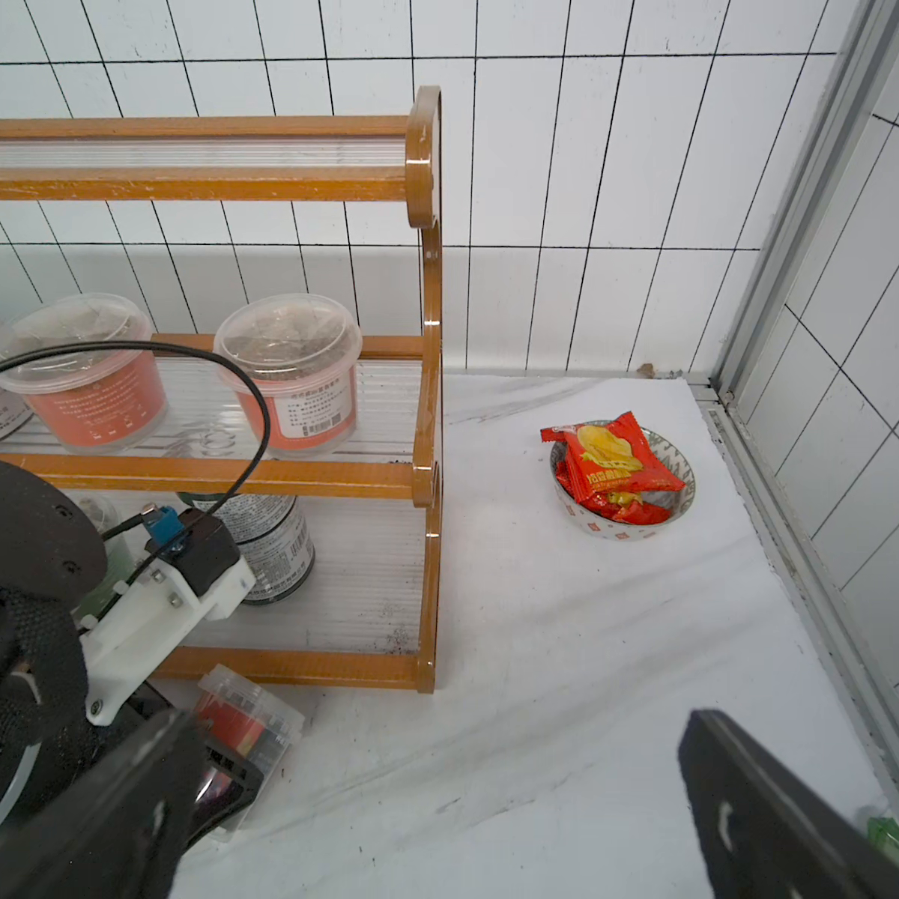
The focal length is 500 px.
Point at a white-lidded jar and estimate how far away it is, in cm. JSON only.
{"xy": [294, 338], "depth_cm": 27.1}
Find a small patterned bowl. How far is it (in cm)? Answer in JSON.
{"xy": [598, 526], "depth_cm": 40.3}
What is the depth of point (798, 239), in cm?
50.1
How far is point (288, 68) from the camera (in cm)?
46.2
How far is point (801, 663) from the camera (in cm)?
36.9
